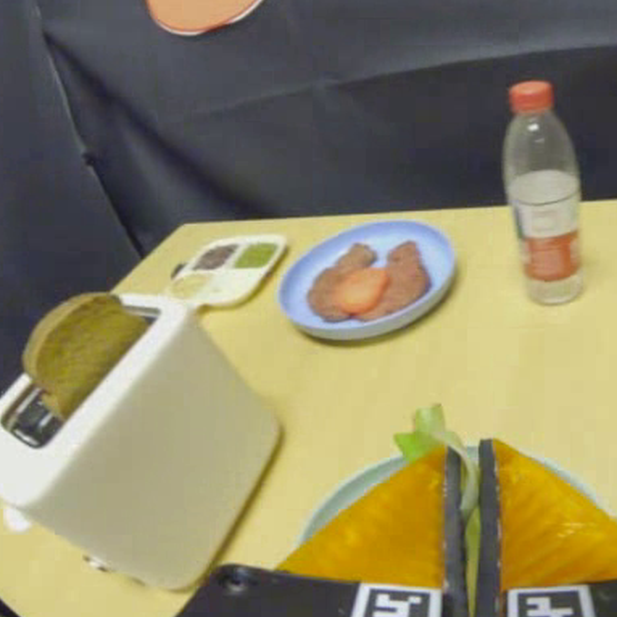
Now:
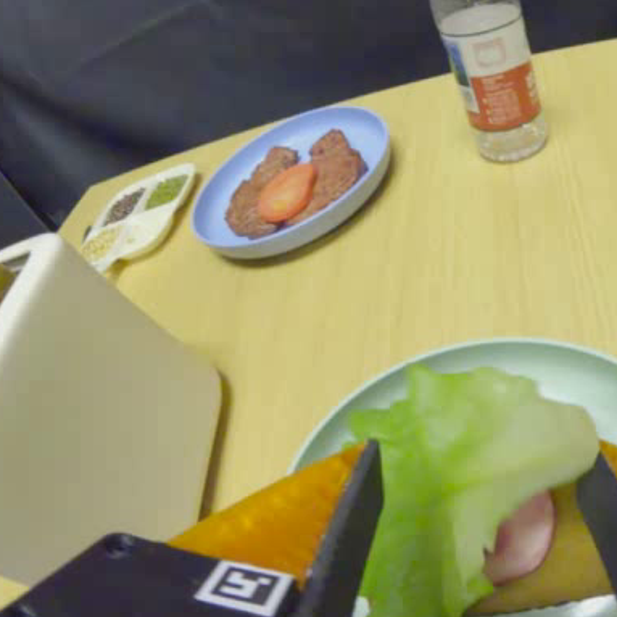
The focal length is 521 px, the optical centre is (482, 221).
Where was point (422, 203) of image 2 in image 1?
[469, 324]
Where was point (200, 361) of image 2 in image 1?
[265, 409]
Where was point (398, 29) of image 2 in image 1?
[480, 153]
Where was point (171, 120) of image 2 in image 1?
[268, 184]
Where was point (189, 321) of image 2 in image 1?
[257, 376]
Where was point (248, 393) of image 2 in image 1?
[298, 443]
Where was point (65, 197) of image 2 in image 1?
[157, 224]
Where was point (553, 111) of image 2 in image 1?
[594, 265]
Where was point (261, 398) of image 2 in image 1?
[307, 449]
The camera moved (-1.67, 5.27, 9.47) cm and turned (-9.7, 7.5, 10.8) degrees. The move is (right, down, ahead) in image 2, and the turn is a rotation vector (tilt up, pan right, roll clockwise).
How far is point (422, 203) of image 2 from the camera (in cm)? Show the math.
In image 1: (469, 324)
Lens distortion: too large to triangulate
Estimated depth ≈ 42.7 cm
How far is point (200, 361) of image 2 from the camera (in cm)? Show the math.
In image 1: (265, 409)
Lens distortion: too large to triangulate
Estimated depth ≈ 28.1 cm
